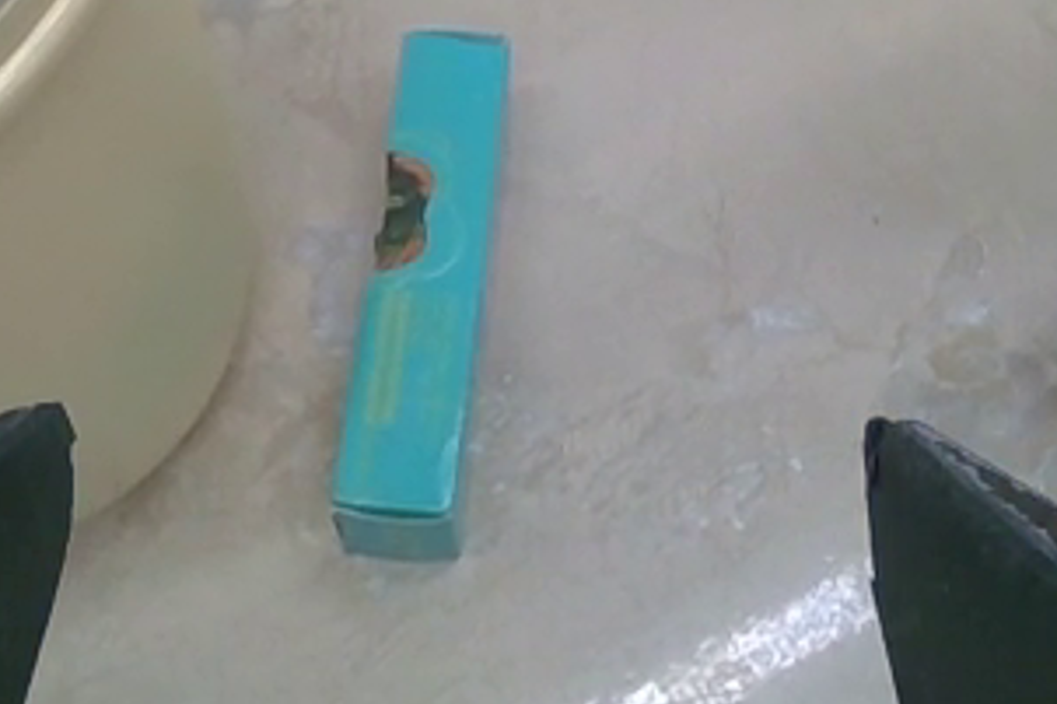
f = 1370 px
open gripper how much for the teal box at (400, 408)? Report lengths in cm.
That'd be about 4.0 centimetres.
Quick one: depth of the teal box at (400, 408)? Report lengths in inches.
Approximately 17.4 inches.
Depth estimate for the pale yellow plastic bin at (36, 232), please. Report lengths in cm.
Roughly 31.6 centimetres from the viewpoint.
